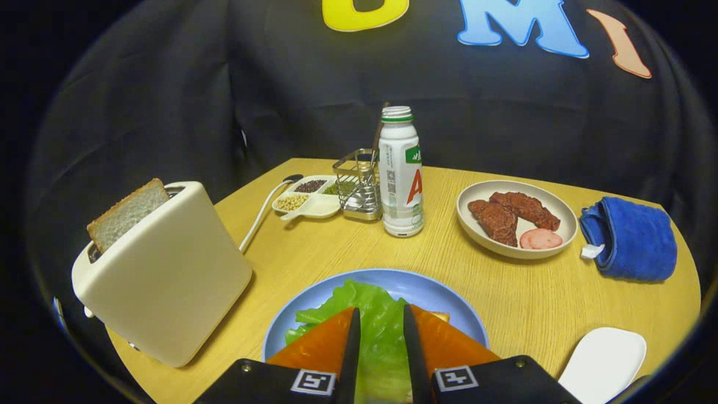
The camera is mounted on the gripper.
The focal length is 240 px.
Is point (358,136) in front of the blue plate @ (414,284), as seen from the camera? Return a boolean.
false
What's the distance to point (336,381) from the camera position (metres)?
0.061 metres
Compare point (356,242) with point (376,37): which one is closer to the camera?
point (356,242)
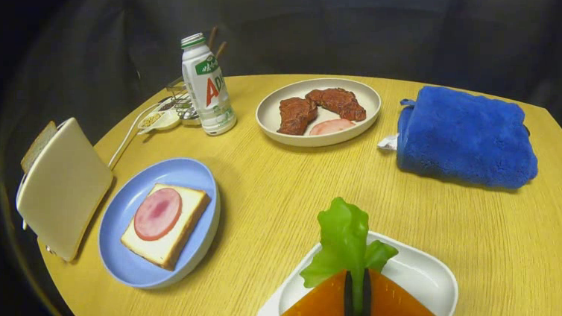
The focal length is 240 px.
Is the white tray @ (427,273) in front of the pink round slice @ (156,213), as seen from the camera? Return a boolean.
true
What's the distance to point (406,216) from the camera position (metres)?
0.219 metres
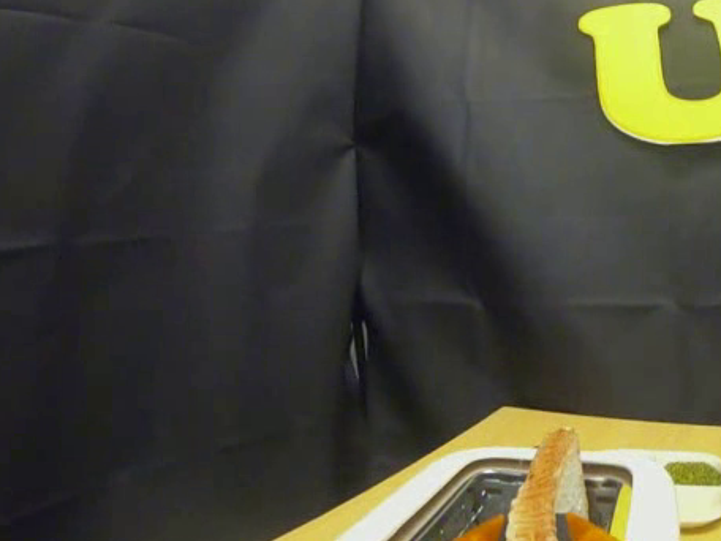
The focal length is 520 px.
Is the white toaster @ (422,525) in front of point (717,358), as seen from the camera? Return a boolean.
true
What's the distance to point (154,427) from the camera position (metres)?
0.714 metres
